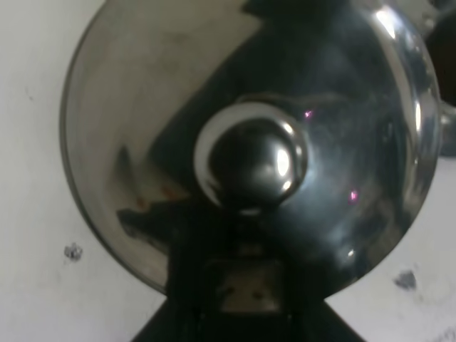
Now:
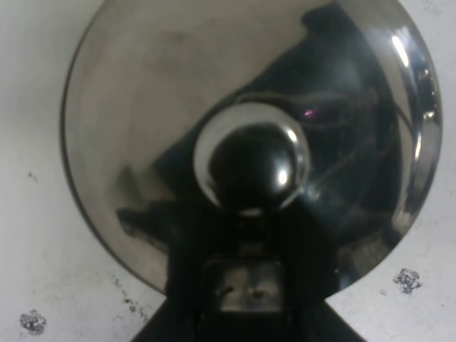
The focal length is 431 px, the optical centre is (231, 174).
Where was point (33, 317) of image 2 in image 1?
[73, 248]
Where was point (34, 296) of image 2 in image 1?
[74, 232]
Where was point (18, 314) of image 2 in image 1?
[63, 247]
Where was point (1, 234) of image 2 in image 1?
[52, 190]
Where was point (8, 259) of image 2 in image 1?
[56, 207]
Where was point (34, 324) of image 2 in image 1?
[74, 253]
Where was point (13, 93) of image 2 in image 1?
[60, 95]
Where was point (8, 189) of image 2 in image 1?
[56, 158]
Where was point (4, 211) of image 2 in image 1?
[54, 173]
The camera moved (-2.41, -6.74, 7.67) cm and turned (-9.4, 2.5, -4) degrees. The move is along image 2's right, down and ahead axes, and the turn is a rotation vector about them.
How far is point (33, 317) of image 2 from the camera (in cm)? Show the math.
In image 1: (73, 248)
Lens distortion: small
Corrected for the turn = (73, 248) rotated by (9.4, -2.5, 4) degrees = (51, 165)
Disparity in y = 165 - 317 = -152 px
Pixels from centre = 165 - 174 = -9 px
Depth = (focal length * move down - pixels from centre * move ahead) / disparity = (431 * (-6.74) - (-9) * 7.67) / (-152) = (-2904.94 - (-69.03)) / (-152) = -2835.91 / (-152) = 18.7 cm
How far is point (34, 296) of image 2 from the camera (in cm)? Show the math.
In image 1: (74, 232)
Lens distortion: small
Corrected for the turn = (74, 232) rotated by (9.4, -2.5, 4) degrees = (52, 150)
Disparity in y = 150 - 296 = -146 px
Pixels from centre = 150 - 174 = -24 px
Depth = (focal length * move down - pixels from centre * move ahead) / disparity = (431 * (-6.74) - (-24) * 7.67) / (-146) = (-2904.94 - (-184.08)) / (-146) = -2720.86 / (-146) = 18.6 cm
